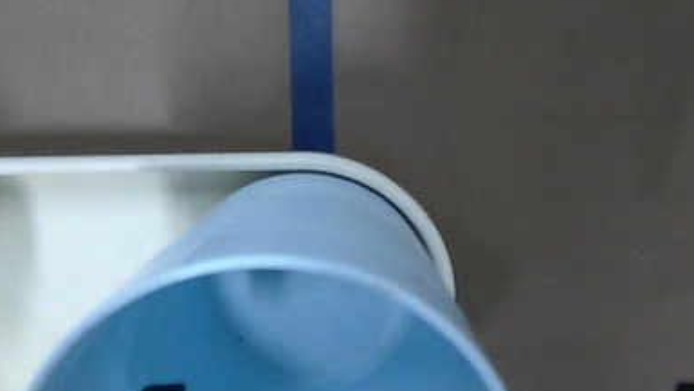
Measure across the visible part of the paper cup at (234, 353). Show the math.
True span ≈ 6.2 cm
Edge pixels: (56, 353), (482, 353)
Span in the image = 482 - 56 = 426 px
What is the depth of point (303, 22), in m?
0.193
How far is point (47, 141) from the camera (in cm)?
19.8
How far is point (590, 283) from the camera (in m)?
0.206
